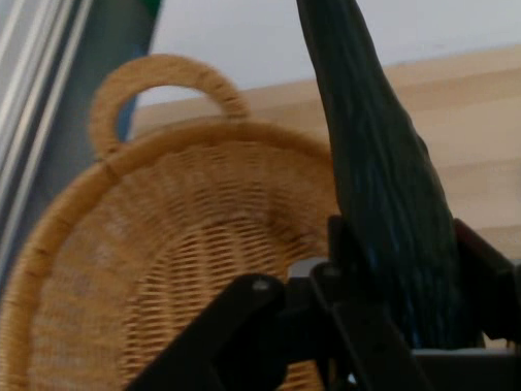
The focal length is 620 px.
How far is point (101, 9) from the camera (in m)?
0.788
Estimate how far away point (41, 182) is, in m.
0.693
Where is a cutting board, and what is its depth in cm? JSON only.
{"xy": [514, 122], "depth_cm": 45.6}
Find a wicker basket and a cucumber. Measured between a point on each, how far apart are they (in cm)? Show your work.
Wicker basket: at (186, 207), depth ≈ 45.8 cm
Cucumber: at (390, 194), depth ≈ 16.0 cm
Difference across the image ≈ 10.5 cm
Depth difference = 45.8 - 16.0 = 29.8 cm
Total distance = sqrt(difference across the image^2 + depth difference^2) = sqrt(10.5^2 + 29.8^2) = 31.6 cm
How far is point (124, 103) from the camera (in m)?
0.416
